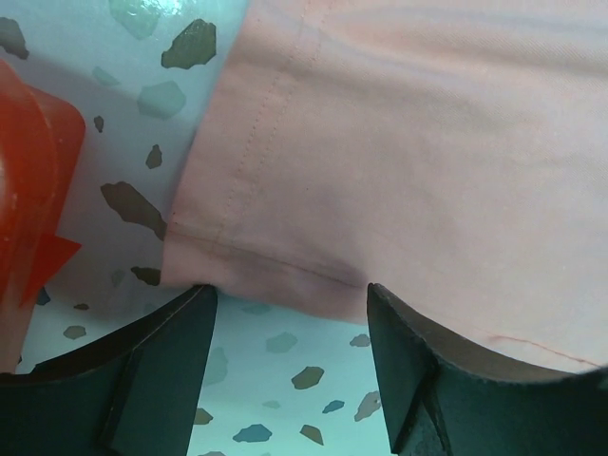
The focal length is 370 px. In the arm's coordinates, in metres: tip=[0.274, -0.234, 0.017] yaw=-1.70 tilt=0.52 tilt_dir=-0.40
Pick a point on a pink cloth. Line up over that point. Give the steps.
Pink cloth: at (412, 146)
Where the gripper would land: (287, 282)
Error right in the picture ~ 0.050 m
Error up in the picture ~ 0.056 m
Picture right, in the arm's axes = (cos(yaw), sin(yaw)) = (cos(-1.70), sin(-1.70)) = (-0.129, -0.992)
Picture up, in the arm's axes = (-sin(yaw), cos(yaw)) = (0.992, -0.129)
Move = error right * picture right + error up * picture up = 0.050 * (-0.129, -0.992) + 0.056 * (0.992, -0.129) = (0.049, -0.057) m
Target = tip + move = (0.274, -0.234) + (0.049, -0.057) = (0.323, -0.291) m
Distance to move = sqrt(0.049**2 + (-0.057)**2) = 0.075 m
Already lined up (within 0.02 m)? 0.075 >= 0.02, so no
